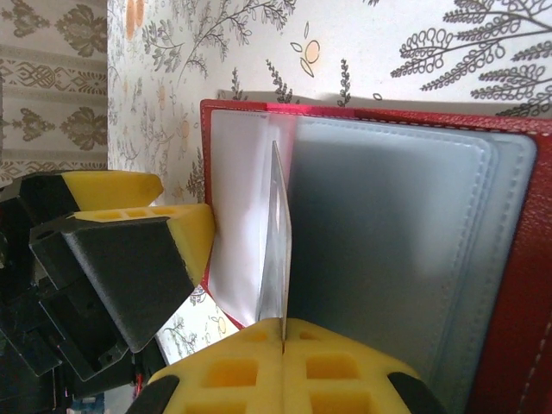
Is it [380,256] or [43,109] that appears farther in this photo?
[43,109]

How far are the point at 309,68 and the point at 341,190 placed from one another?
0.045 m

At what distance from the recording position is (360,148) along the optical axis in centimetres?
9.1

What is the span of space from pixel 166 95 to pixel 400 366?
0.235 meters

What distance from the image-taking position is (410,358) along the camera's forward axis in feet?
0.271

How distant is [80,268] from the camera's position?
125 millimetres

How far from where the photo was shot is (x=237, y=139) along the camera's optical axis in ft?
0.476

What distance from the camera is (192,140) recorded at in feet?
0.674

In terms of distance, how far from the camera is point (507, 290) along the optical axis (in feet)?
0.210

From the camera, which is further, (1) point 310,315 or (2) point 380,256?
(1) point 310,315

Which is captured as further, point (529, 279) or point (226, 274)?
point (226, 274)

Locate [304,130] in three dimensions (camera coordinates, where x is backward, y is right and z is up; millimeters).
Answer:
(-109, 9, 25)

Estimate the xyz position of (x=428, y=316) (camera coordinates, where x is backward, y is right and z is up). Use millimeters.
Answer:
(-78, 35, -25)

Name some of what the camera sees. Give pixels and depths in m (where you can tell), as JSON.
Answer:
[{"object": "open wallet", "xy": [398, 249], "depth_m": 0.083}, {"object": "floral cloth", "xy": [260, 42], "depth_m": 0.137}, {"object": "card", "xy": [278, 233]}]

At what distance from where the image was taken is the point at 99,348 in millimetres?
136

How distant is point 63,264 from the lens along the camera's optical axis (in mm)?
121

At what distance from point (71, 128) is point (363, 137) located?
0.562 m
